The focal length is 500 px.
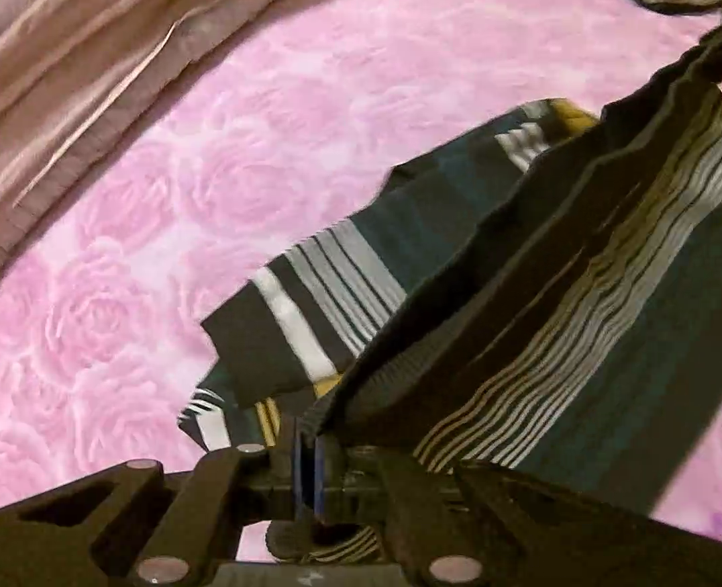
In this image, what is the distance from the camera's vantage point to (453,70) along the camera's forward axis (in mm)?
507

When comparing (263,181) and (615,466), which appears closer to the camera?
(615,466)

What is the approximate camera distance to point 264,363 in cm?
35.2

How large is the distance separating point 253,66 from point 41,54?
240 millimetres

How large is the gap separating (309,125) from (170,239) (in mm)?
175

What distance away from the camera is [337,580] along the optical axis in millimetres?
61

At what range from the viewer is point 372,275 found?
37.9 cm

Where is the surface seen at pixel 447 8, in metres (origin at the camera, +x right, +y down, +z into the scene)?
(0.119, -0.372, 0.573)

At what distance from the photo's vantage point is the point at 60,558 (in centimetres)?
5.5

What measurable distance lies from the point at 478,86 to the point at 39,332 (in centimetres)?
50.0

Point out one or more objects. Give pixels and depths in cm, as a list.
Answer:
- pink rose-patterned bed cover (204, 202): 43.9 cm
- folded pale pink blanket (9, 101): 37.5 cm

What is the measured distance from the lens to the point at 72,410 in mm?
354

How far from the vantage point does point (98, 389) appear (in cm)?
36.2

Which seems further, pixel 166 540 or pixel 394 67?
pixel 394 67

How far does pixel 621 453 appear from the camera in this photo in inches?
12.16

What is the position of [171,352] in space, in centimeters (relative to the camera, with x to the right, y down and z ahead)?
(-14.7, 4.5, 37.0)

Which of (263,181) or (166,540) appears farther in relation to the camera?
(263,181)

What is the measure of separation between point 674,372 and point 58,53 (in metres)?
0.61
